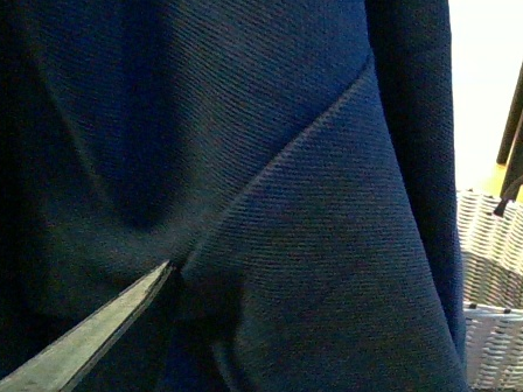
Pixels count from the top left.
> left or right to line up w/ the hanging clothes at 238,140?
Left
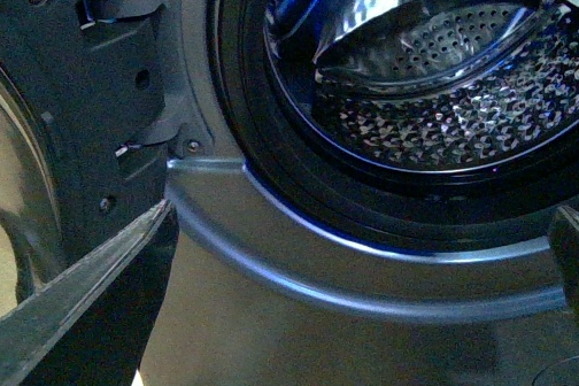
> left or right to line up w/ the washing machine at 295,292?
Left
